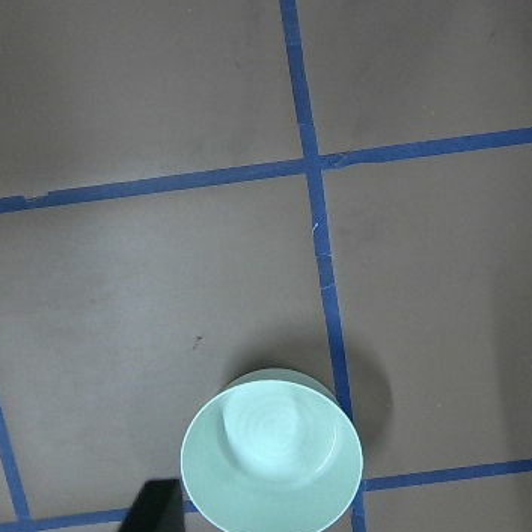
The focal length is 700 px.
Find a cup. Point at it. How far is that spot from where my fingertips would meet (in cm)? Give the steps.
Where the fingertips would meet: at (392, 490), depth ≈ 16.0 cm
Cup: at (272, 460), depth ≈ 50.5 cm
Ahead = object depth - fingertip depth = 50.5 - 16.0 = 34.5 cm
Right of the fingertips ≈ -6.1 cm
Down from the fingertips ≈ 10.2 cm
Straight-line distance = sqrt(ahead^2 + right^2 + down^2) = sqrt(34.5^2 + (-6.1)^2 + 10.2^2) = 36.5 cm
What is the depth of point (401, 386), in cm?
49.4
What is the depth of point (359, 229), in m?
0.467
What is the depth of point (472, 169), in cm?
45.8
